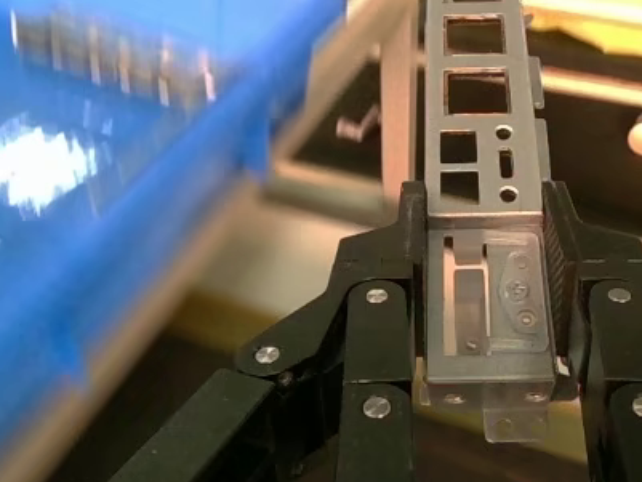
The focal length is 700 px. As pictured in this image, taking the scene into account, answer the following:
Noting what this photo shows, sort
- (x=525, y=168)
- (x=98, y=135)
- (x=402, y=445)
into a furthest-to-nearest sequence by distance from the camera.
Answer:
(x=98, y=135) > (x=525, y=168) > (x=402, y=445)

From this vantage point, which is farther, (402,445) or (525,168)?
(525,168)

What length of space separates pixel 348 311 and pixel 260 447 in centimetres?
2.6

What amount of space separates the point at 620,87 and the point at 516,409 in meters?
0.85

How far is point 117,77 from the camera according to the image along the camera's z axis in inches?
14.78

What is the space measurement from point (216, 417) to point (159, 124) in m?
0.28

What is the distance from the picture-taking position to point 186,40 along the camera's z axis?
0.39 metres

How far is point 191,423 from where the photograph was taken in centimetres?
9.8

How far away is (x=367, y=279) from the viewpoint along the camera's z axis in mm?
127

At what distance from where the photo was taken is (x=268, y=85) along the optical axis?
267mm

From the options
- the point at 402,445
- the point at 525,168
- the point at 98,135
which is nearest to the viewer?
the point at 402,445

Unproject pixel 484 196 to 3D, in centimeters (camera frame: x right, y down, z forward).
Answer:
(3.7, -1.0, 15.6)

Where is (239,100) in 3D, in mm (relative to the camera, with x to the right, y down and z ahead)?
(-27, -49, 250)

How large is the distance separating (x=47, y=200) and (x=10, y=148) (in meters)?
0.04

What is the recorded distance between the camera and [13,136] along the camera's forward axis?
33.7 centimetres

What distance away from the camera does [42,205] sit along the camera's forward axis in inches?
12.19

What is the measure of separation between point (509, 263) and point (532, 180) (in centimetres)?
2.2

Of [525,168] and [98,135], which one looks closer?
[525,168]

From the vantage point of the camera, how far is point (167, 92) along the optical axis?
37.0 cm

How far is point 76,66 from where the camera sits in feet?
1.24

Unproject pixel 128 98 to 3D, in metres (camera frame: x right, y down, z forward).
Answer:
(-0.094, -0.072, 0.366)

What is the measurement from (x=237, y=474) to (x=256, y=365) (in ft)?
0.05
